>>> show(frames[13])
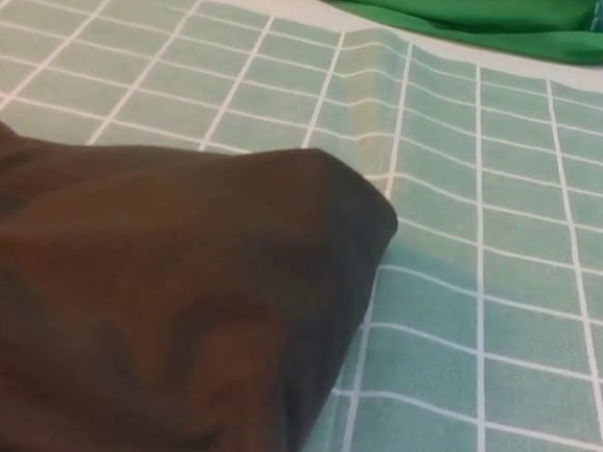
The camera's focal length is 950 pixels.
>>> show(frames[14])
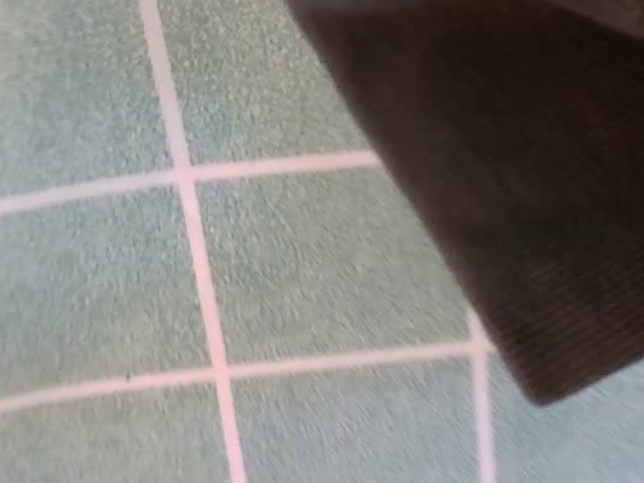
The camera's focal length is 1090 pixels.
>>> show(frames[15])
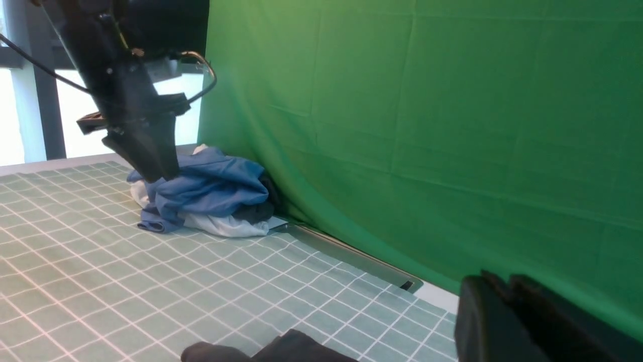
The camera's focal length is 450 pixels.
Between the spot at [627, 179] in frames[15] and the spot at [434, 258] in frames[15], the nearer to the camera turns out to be the spot at [627, 179] in frames[15].
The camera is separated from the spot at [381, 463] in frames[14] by 20.9 cm.
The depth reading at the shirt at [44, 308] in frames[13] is 29.0 cm.
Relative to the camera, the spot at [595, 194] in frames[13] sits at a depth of 50.1 cm.
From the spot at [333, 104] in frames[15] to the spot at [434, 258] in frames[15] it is 32.1 cm.
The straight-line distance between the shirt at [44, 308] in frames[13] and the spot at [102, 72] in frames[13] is 25.8 cm.
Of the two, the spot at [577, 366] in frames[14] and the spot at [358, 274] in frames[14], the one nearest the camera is the spot at [577, 366] in frames[14].
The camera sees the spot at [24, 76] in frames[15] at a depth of 106.9 cm.
